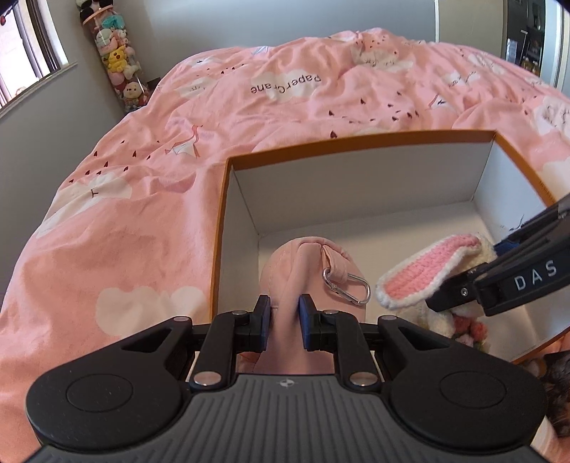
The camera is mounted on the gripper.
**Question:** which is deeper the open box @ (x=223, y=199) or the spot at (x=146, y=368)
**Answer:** open box @ (x=223, y=199)

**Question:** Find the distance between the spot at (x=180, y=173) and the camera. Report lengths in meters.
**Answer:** 0.384

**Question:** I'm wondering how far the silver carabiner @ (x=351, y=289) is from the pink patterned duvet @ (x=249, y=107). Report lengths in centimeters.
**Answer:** 47.4

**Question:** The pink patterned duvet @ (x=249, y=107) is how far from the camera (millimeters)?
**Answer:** 517

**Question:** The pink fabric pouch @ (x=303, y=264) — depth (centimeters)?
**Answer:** 17.2

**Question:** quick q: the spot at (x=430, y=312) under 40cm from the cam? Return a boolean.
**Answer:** true

